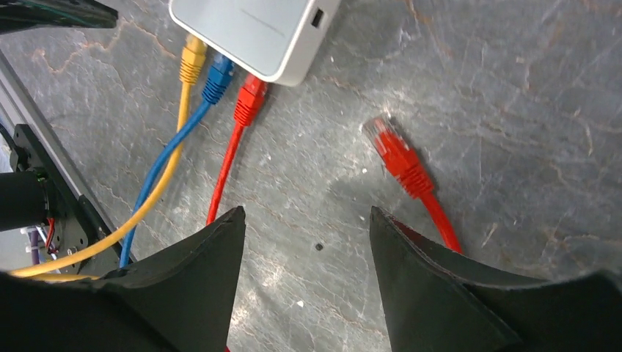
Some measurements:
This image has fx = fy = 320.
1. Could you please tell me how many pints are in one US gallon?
Eight pints
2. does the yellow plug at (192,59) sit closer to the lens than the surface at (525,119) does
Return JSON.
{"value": false}
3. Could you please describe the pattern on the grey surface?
Mottled, with pale and rusty vein-like streaks
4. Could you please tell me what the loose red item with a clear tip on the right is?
A network cable connector
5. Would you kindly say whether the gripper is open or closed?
The gripper is open.
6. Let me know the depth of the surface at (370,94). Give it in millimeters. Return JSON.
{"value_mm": 163}
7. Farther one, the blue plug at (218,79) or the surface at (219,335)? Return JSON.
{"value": "blue plug at (218,79)"}
